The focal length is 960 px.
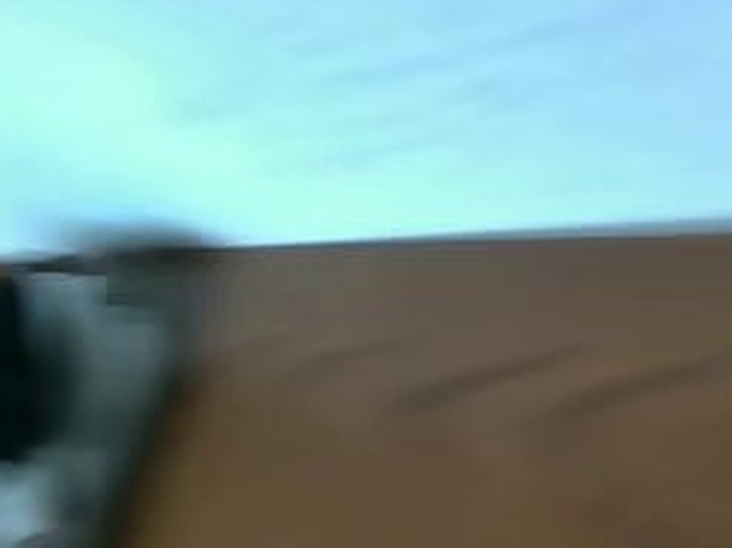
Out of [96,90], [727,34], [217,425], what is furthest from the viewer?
[217,425]

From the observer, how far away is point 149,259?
804 millimetres

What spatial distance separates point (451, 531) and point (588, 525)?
0.246ft

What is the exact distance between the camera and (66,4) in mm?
439

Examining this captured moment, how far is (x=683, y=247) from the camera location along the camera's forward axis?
1.438ft

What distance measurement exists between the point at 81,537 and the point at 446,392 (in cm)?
27.5

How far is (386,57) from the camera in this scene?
39.5 centimetres

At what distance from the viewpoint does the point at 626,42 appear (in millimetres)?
334

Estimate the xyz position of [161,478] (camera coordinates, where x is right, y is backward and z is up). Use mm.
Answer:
(-138, -651, -139)

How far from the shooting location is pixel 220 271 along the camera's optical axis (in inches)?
28.10

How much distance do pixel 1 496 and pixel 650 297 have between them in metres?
0.40

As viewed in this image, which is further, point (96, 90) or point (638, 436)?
point (96, 90)

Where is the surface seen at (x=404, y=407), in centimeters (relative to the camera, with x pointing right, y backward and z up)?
(2.1, -51.9, -7.2)

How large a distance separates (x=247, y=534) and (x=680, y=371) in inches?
10.95

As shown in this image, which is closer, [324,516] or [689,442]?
[689,442]

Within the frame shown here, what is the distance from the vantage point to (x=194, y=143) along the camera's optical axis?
548 mm

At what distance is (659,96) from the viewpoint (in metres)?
0.36

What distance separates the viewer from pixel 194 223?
68.9cm

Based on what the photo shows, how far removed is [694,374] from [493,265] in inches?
5.58

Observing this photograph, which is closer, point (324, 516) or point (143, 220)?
point (324, 516)

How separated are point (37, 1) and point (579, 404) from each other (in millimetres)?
310

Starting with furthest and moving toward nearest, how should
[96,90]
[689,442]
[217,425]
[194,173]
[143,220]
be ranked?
[143,220]
[217,425]
[194,173]
[96,90]
[689,442]

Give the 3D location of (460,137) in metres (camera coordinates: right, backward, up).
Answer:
(0.043, -0.438, 0.062)
